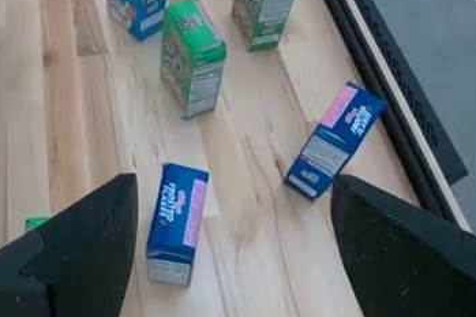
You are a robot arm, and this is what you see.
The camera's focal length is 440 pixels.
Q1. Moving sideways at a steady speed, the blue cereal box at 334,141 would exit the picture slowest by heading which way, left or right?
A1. left

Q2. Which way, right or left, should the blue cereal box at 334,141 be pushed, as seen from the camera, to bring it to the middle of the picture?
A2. left

